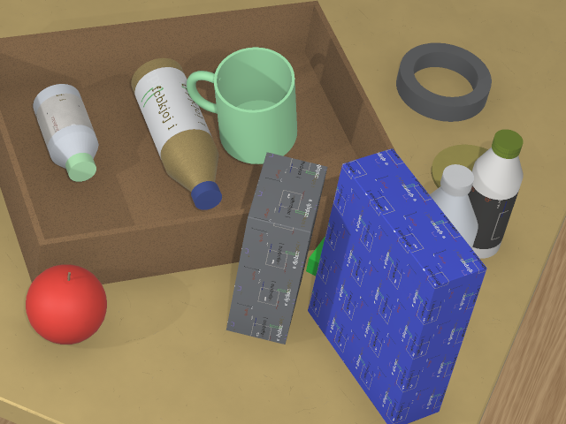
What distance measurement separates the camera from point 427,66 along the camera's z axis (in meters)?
2.23

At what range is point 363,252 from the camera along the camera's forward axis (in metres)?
1.80

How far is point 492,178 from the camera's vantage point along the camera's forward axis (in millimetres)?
1951

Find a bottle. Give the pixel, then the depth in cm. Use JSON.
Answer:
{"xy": [495, 190], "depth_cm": 195.5}

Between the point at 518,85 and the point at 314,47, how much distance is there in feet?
0.82

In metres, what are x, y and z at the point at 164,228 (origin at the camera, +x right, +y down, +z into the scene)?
(-0.118, 0.016, 1.898)

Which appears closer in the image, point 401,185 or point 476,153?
point 401,185

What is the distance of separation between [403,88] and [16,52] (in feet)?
1.45

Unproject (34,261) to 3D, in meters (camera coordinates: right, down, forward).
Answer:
(-0.246, 0.050, 1.887)

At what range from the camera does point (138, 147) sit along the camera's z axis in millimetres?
2067

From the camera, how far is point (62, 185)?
2.01 metres

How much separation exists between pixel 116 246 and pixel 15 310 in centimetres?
11.8

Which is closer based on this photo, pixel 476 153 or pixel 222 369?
pixel 222 369

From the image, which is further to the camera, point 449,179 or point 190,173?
point 190,173

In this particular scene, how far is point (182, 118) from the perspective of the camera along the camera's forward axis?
2.02 meters

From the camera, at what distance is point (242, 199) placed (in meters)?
2.04

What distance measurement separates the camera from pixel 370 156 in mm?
1800

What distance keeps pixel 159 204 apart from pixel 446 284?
0.42m
